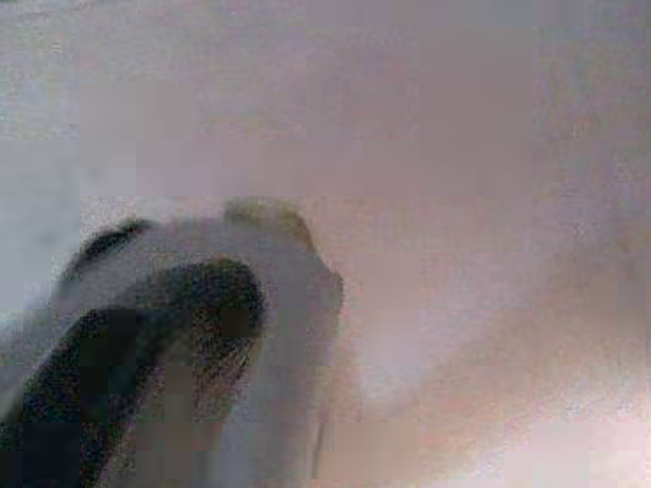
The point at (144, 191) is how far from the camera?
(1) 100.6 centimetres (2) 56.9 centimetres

2

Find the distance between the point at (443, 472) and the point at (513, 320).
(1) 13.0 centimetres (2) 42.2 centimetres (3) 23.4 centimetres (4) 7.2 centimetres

1

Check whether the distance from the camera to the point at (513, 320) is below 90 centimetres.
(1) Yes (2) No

1

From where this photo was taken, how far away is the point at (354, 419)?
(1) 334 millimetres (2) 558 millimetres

2

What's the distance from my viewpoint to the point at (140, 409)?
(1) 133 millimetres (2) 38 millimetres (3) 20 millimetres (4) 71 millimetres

4

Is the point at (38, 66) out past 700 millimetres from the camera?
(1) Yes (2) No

2

